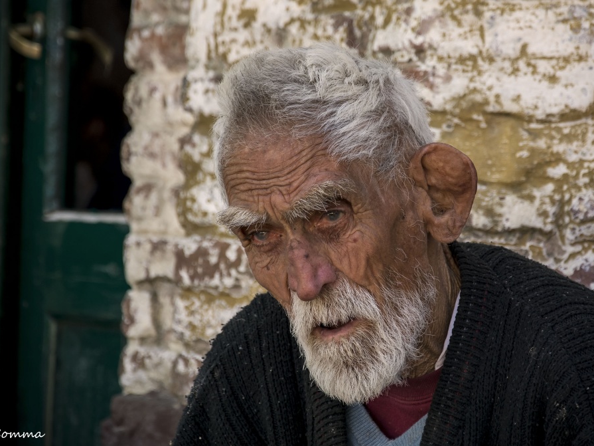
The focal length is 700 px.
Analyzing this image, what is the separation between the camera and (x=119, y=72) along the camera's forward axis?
374 centimetres

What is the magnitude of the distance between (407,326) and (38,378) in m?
2.37

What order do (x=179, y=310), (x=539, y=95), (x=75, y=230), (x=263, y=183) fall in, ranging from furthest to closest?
1. (x=75, y=230)
2. (x=179, y=310)
3. (x=539, y=95)
4. (x=263, y=183)

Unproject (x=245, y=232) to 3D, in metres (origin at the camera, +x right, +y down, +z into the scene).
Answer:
(-0.14, 0.03, 1.91)

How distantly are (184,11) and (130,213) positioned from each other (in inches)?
33.0

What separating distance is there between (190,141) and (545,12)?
1338 mm

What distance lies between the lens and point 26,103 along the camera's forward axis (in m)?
3.59

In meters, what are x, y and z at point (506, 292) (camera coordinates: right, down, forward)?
(0.56, 0.19, 1.87)

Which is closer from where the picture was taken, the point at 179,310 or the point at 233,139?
the point at 233,139

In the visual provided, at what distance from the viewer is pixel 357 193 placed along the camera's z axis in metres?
1.76

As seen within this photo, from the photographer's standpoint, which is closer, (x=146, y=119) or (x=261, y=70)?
(x=261, y=70)

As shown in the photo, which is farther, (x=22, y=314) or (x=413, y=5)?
(x=22, y=314)

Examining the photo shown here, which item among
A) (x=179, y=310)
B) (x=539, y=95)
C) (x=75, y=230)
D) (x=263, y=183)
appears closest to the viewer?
(x=263, y=183)

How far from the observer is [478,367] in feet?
5.86

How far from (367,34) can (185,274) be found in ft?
3.64

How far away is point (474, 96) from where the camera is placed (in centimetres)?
224

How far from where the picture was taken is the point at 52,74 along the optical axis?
352 cm

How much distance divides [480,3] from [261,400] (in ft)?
4.63

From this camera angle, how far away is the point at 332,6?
247 centimetres

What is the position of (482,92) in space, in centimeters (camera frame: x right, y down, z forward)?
(59, -41, 222)

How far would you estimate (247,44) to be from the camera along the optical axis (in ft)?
8.51

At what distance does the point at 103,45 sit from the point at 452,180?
7.94ft

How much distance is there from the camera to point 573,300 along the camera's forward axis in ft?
5.80
